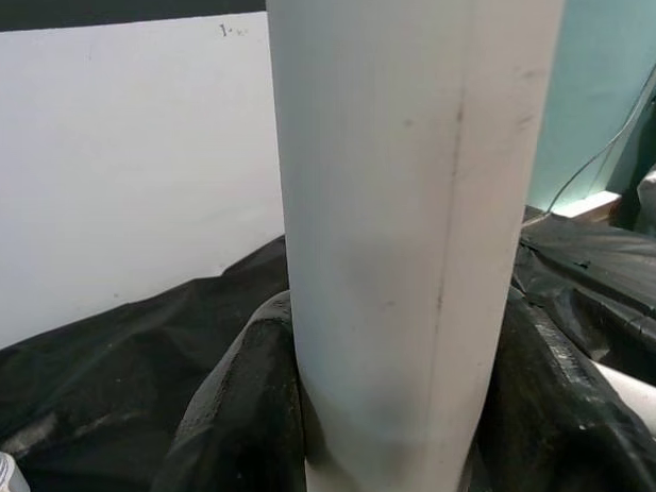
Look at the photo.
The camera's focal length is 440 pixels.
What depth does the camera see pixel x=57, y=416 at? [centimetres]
That's 39.6 cm.
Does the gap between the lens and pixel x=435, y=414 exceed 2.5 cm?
Yep.
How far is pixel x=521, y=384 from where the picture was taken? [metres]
Pixel x=521, y=384 sits about 0.061 m away.
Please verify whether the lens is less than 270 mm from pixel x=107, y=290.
Nope.
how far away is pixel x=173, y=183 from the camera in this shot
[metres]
0.519 m.
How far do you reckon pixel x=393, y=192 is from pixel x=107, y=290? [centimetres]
About 54.9 cm, straight-line.
